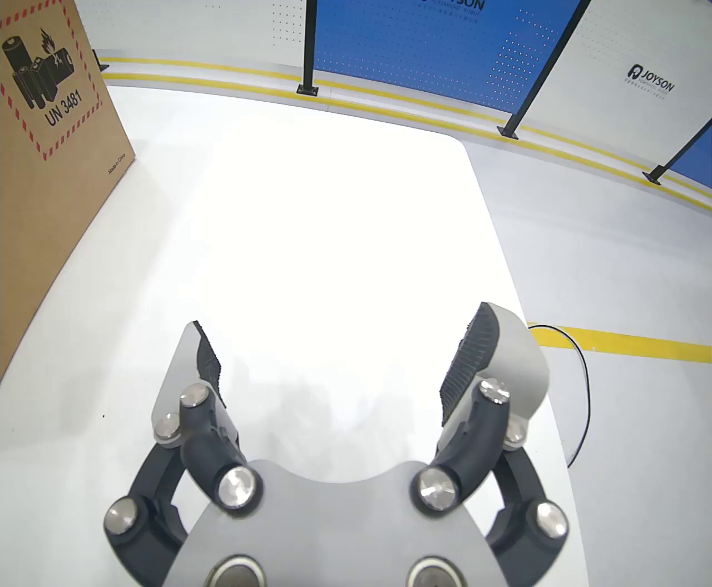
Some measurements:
Question: Who is nearer to the camera, pixel 168,329 or pixel 636,307?
Answer: Pixel 168,329.

Question: If I'm looking through this camera, how far away is pixel 365,453?
Answer: 180 millimeters.

Question: Which one is deeper in the image, pixel 539,98 or pixel 76,341?
Answer: Pixel 539,98.

